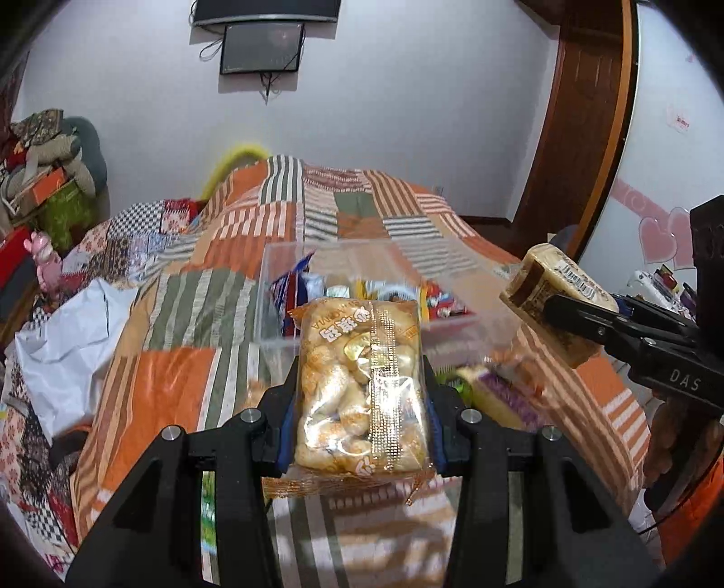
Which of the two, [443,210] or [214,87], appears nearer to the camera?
[443,210]

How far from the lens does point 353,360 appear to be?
0.097m

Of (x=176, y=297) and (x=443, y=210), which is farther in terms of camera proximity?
(x=443, y=210)

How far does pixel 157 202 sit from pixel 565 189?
7.929 ft

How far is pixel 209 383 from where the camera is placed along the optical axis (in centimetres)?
23.3

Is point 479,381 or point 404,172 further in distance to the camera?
point 404,172

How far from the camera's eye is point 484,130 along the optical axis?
5.267ft

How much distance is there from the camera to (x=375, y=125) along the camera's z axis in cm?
140.6

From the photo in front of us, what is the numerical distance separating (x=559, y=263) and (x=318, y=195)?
59.2 cm

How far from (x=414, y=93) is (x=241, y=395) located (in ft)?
5.672

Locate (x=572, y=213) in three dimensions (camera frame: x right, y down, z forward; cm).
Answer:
(152.8, -57.7, 154.3)

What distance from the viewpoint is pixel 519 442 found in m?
0.065

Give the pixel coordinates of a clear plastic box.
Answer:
(272,317)

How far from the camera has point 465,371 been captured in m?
0.247

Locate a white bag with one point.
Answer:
[68,335]

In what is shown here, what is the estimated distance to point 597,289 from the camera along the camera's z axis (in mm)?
133

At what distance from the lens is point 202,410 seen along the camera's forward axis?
20.6 centimetres

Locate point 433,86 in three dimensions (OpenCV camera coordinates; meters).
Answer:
(0.431, -1.254, 1.311)

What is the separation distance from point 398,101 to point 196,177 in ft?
4.036

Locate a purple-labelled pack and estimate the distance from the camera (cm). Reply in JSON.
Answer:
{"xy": [502, 394], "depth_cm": 21.9}

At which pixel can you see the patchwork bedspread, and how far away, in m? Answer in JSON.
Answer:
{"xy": [190, 308], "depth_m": 0.292}
